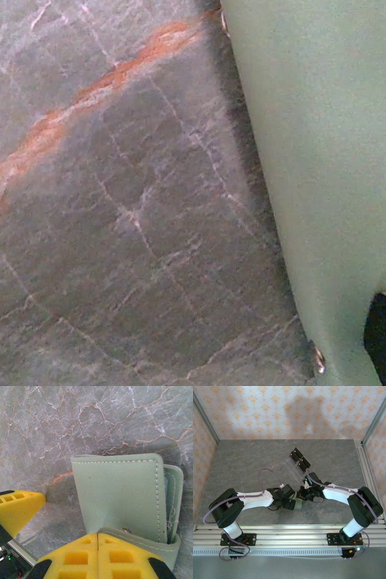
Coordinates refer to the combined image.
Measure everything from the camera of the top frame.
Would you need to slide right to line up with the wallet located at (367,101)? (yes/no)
yes
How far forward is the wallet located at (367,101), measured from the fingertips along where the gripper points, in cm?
0.6
